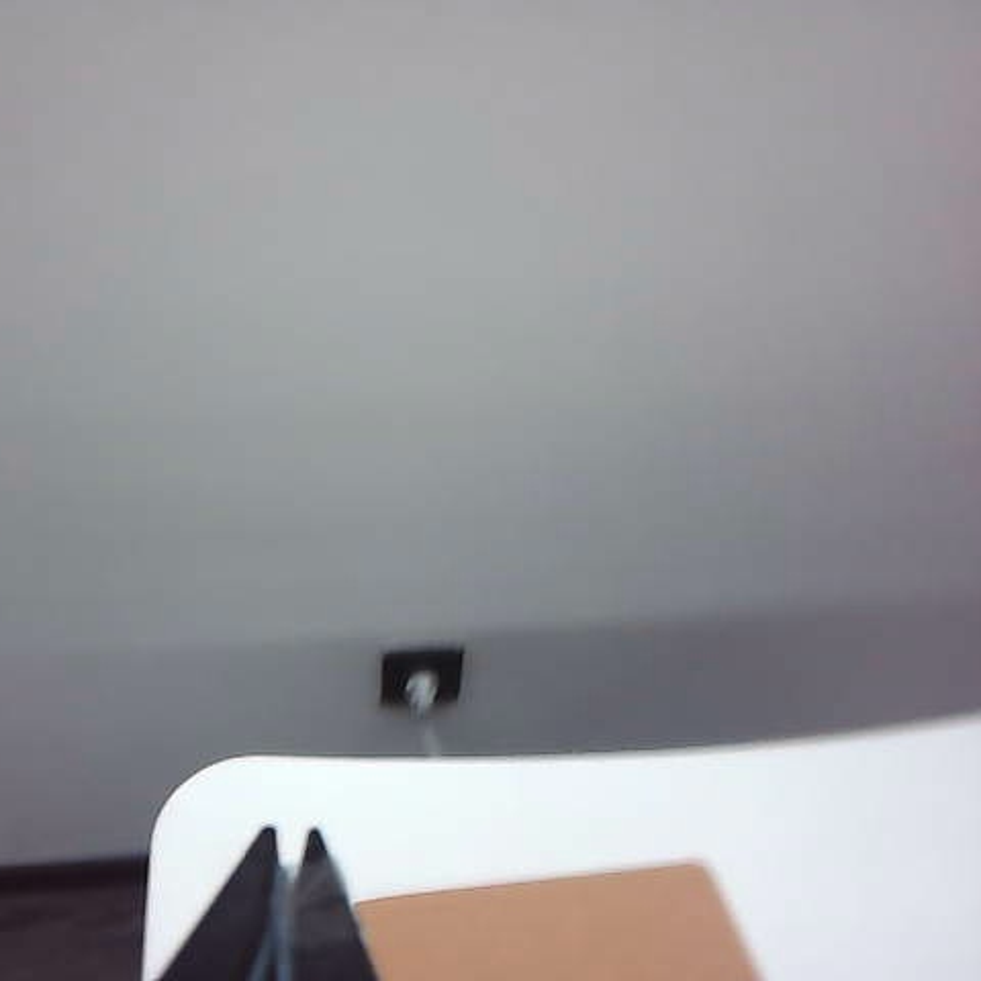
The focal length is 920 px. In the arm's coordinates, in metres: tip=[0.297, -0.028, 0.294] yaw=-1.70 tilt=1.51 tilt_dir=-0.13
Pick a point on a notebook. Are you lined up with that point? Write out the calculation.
Notebook: at (565, 926)
Spot straight below the gripper: below the picture
Gap right in the picture ≈ 0.089 m
Gap up in the picture ≈ 0.207 m
Picture right, in the arm's axes = (cos(yaw), sin(yaw)) = (cos(-1.70), sin(-1.70)) = (-0.129, -0.992)
Picture up, in the arm's axes = (-sin(yaw), cos(yaw)) = (0.992, -0.129)
Move = gap right × picture right + gap up × picture up = 0.089 × (-0.129, -0.992) + 0.207 × (0.992, -0.129) = (0.194, -0.115) m
New position = tip + move = (0.297, -0.028) + (0.194, -0.115) = (0.491, -0.143) m
Length of the move = √(0.194² + (-0.115)²) = 0.226 m
Lined up (within 0.02 m)? 0.226 ≥ 0.02, so no
